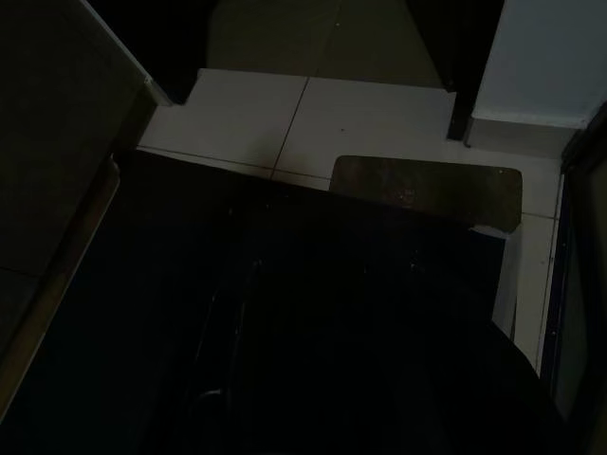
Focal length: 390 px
The surface at (439, 76) or the surface at (399, 248): which one is farther away from the camera?
Answer: the surface at (439, 76)
Which is nearest the camera out of the surface at (60, 365) and the surface at (579, 81)?
Answer: the surface at (579, 81)
Give me the depth of the surface at (196, 113).
Answer: 98.1 cm
Compute the depth of the surface at (212, 86) in camera coordinates.
Answer: 100.7 cm
Report the point-to-point distance between the surface at (399, 248) and the surface at (579, 81).
Answer: 38.4 cm
